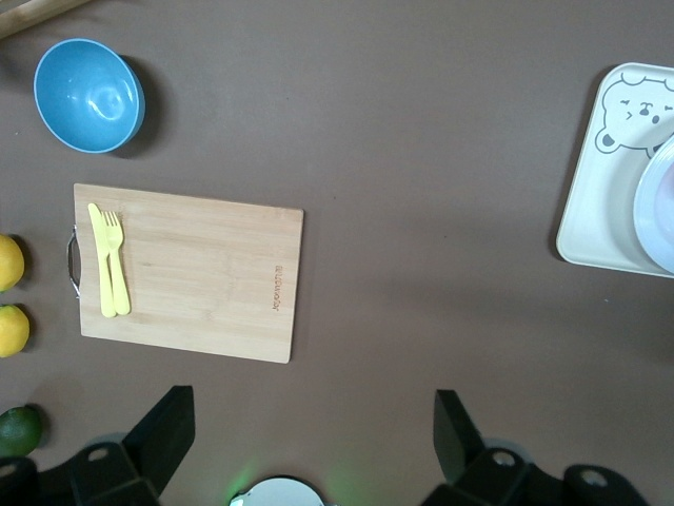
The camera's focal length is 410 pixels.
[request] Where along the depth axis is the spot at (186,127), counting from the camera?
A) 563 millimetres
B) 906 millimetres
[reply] A) 563 millimetres
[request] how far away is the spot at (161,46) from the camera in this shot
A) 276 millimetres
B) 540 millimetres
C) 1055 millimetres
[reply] B) 540 millimetres
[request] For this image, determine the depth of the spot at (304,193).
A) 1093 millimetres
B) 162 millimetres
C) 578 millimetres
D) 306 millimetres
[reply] C) 578 millimetres
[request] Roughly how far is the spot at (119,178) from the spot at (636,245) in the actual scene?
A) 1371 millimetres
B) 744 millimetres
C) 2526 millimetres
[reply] B) 744 millimetres
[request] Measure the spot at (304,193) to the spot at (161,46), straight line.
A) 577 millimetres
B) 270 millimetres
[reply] B) 270 millimetres
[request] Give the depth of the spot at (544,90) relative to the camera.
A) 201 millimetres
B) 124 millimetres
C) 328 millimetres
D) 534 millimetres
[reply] D) 534 millimetres
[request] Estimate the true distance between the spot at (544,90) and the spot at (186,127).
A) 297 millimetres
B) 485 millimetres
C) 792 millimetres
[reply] B) 485 millimetres
